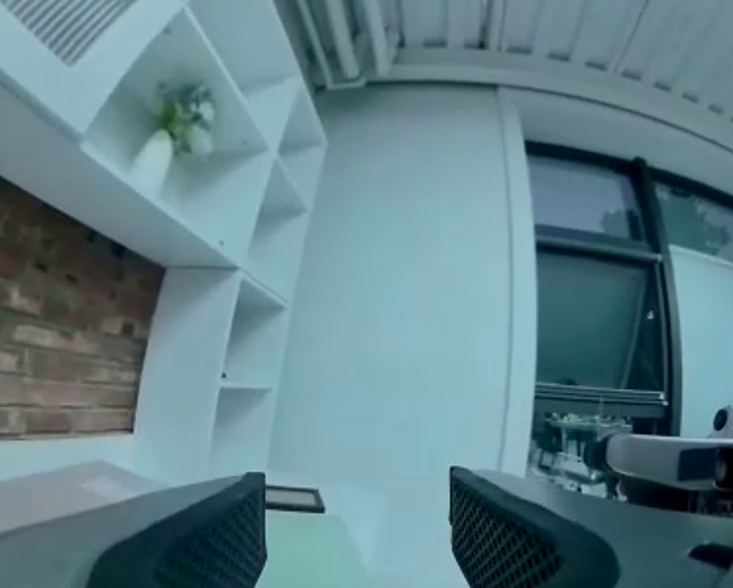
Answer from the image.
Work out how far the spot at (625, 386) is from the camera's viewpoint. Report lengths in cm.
126.5 centimeters
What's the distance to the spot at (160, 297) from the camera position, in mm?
635 millimeters
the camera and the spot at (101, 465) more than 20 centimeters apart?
yes
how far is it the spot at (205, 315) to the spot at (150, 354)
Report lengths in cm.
18.1 centimeters
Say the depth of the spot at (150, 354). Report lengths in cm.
59.2 centimeters
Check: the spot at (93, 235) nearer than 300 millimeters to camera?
no
